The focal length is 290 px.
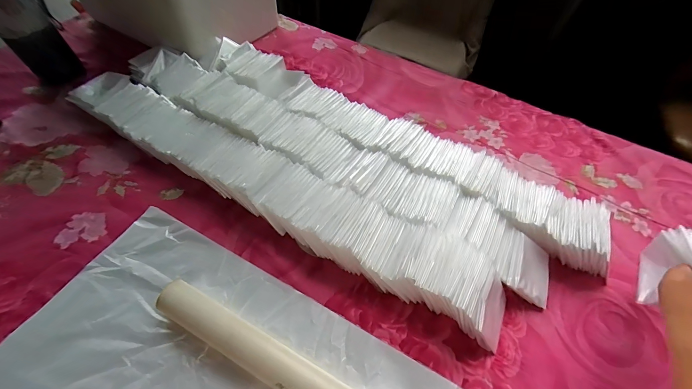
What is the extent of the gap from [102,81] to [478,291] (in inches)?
25.84

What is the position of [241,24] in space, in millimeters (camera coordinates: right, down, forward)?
(-223, -362, 622)

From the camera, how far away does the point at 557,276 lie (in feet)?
1.359

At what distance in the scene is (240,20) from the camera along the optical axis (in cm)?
61.3

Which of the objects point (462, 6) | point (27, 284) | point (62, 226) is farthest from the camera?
point (462, 6)

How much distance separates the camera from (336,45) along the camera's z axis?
28.00 inches

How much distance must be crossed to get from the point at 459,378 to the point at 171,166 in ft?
1.673

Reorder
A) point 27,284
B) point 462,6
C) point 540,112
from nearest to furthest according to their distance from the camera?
1. point 27,284
2. point 540,112
3. point 462,6

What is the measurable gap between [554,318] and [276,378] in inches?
14.26

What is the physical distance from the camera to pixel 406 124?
507 mm

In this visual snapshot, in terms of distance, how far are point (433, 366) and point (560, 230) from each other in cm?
25.6

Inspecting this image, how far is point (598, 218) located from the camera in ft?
1.358

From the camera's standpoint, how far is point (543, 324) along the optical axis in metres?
0.387

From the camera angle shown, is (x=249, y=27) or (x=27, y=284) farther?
(x=249, y=27)

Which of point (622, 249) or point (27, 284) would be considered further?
point (622, 249)

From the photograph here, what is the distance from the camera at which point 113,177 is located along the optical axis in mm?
453

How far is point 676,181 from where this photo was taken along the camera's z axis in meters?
0.530

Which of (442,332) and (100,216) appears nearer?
(442,332)

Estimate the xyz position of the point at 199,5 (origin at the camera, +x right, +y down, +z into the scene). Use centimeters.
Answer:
(-26.3, -34.0, 52.6)

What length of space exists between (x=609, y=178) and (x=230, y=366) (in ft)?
2.216

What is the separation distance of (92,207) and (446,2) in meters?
1.237

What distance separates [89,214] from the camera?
42.0 centimetres

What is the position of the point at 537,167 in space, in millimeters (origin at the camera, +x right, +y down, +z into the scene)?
(350, -49, 535)
